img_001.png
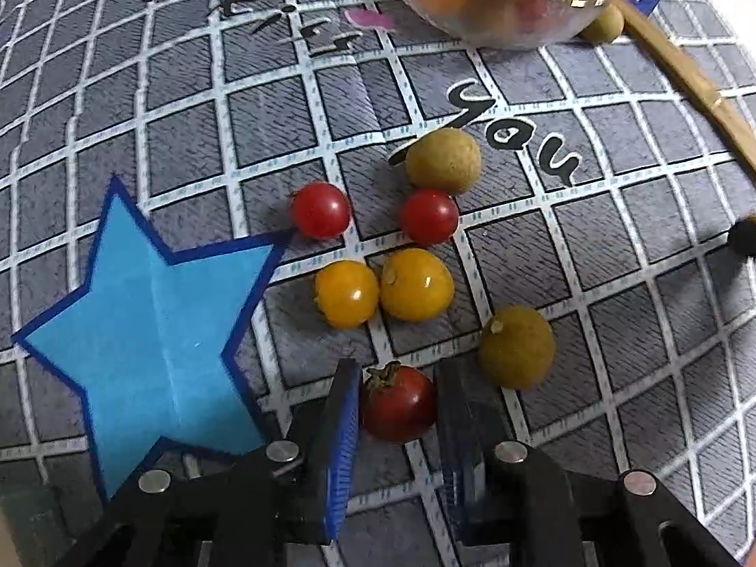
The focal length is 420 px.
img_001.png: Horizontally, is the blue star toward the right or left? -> left
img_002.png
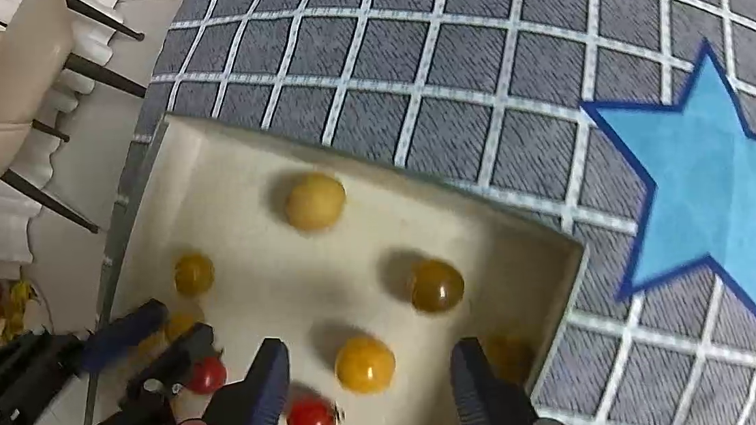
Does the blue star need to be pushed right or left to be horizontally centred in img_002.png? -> left
